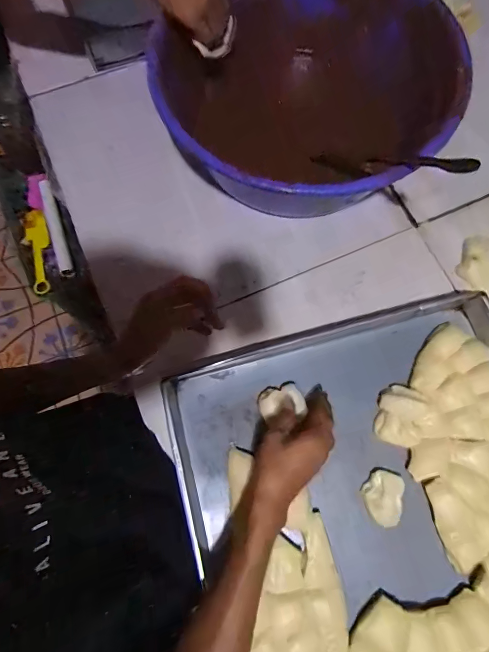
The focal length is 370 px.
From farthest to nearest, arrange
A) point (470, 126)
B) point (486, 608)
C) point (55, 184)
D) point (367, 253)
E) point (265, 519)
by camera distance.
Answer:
point (55, 184) → point (470, 126) → point (367, 253) → point (486, 608) → point (265, 519)

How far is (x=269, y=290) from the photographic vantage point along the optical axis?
57.3 cm

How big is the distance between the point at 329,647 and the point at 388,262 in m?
0.507

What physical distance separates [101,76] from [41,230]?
0.330 meters

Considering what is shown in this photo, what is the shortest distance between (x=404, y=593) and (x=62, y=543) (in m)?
0.413

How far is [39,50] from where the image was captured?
682mm

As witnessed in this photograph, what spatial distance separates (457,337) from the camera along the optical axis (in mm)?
521

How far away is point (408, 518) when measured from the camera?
481 mm

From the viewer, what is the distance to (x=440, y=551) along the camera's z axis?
463 millimetres

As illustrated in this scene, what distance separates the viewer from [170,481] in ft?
1.596

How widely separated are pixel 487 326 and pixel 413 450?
0.206 meters

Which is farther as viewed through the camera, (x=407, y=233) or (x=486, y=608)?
(x=407, y=233)

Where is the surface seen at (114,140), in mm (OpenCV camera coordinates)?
(-303, -431, 869)

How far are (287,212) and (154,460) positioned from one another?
0.423 meters

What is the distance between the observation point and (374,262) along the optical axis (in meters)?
0.584

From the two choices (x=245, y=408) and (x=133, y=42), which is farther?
(x=133, y=42)

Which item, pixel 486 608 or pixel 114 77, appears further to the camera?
pixel 114 77

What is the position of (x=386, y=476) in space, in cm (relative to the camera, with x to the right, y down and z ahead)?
(18.0, 19.1, 47.4)

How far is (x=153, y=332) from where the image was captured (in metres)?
0.469

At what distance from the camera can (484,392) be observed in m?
0.498

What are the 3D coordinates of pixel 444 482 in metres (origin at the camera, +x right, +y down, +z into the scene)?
(0.255, 0.199, 0.476)

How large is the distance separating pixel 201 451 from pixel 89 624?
0.209 meters

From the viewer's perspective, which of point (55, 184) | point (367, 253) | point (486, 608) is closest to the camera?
point (486, 608)
